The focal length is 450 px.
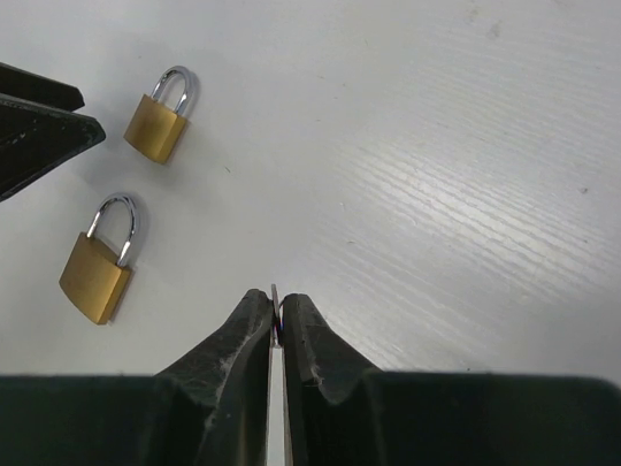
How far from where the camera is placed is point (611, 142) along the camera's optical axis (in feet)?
0.685

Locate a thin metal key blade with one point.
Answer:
(274,299)

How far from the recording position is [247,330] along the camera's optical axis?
0.104 metres

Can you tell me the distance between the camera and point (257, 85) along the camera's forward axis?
1.021ft

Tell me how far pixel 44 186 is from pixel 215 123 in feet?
0.708

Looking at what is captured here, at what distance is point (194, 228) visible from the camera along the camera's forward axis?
32.1cm

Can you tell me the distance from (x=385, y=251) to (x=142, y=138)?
0.688ft

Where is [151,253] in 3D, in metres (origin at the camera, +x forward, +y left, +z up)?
(0.340, 0.122, -0.016)

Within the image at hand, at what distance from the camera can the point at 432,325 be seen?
0.234m

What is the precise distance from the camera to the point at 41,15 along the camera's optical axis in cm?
46.7

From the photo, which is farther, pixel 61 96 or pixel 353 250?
pixel 61 96

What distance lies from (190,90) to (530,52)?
0.227 meters

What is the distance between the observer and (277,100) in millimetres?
301

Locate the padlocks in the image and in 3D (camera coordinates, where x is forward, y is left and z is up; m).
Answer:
[100,267], at (0.348, 0.166, -0.027)

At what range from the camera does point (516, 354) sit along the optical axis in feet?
0.703

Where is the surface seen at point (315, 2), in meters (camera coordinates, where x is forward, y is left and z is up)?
(0.297, -0.003, 0.150)

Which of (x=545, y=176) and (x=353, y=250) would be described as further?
(x=353, y=250)

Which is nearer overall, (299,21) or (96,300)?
(299,21)

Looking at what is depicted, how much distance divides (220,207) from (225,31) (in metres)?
0.132
